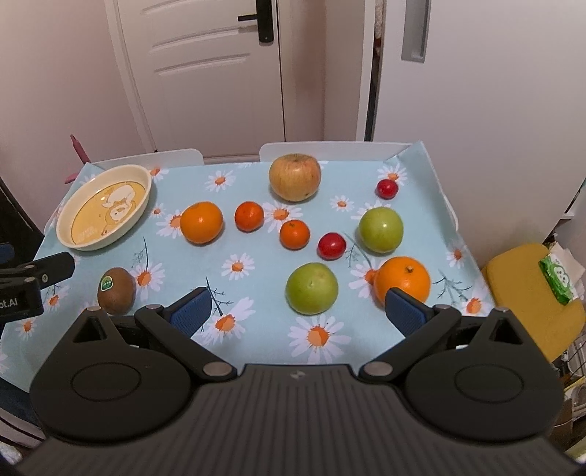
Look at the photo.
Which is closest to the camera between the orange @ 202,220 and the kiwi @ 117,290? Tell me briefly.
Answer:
Of the orange @ 202,220 and the kiwi @ 117,290, the camera is closer to the kiwi.
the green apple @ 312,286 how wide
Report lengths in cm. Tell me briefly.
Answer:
Edge to edge, the green apple @ 312,286 spans 5.4 centimetres.
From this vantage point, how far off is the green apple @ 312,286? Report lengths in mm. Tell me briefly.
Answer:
In camera coordinates, the green apple @ 312,286 has a depth of 257 millimetres.
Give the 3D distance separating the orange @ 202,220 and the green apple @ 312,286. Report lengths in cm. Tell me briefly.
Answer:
Measured in 3D, the distance from the orange @ 202,220 to the green apple @ 312,286 is 16.4 centimetres.
